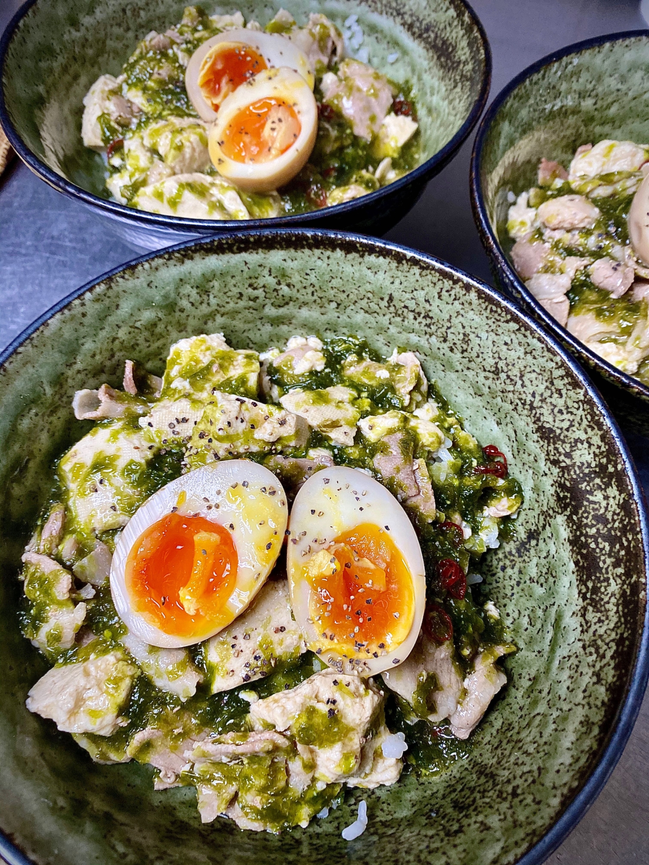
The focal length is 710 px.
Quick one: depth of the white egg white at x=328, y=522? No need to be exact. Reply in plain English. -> 191 mm.
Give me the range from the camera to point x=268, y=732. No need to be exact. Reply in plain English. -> Maybe 176 mm.
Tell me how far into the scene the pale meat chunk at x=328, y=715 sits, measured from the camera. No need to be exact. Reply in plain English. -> Maybe 174 mm.
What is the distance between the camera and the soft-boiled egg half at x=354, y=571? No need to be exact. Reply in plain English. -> 185 mm, roughly.
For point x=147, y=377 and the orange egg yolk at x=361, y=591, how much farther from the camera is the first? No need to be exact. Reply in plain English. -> 38 mm, approximately.
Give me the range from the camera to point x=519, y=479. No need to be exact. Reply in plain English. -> Depth: 204 mm.
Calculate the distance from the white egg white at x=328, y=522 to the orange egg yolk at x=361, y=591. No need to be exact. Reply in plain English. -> That's roughly 20 mm.
